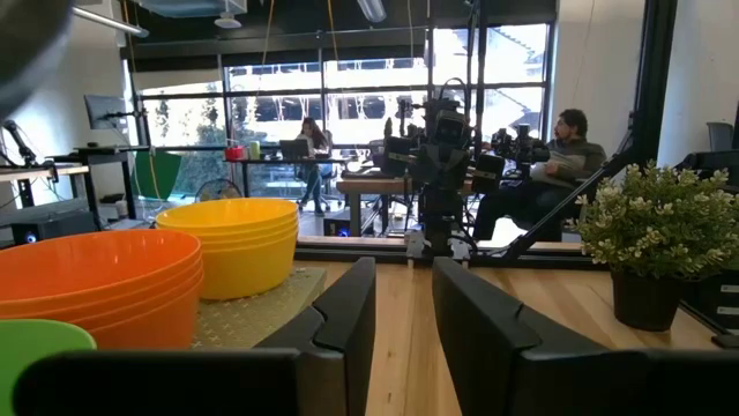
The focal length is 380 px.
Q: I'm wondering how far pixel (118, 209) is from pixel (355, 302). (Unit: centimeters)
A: 532.8 cm
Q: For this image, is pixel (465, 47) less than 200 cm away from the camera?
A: No
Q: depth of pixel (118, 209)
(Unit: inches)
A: 175.2 in
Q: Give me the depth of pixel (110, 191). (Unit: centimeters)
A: 426.9 cm
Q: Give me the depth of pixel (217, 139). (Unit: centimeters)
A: 481.6 cm
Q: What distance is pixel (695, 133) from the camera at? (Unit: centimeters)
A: 333.8 cm
